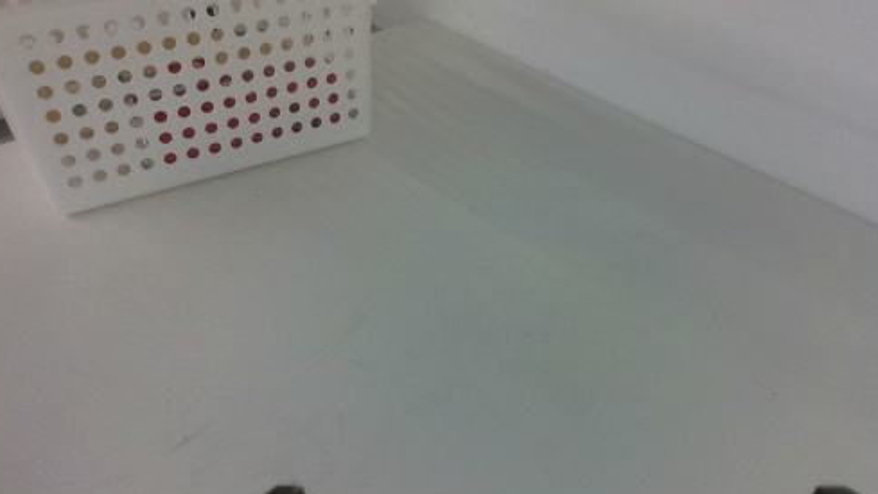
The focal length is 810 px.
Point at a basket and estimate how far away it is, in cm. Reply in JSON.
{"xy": [164, 92], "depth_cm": 54.6}
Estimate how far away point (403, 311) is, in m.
0.509
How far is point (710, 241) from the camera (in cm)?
57.3
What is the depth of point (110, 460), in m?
0.416
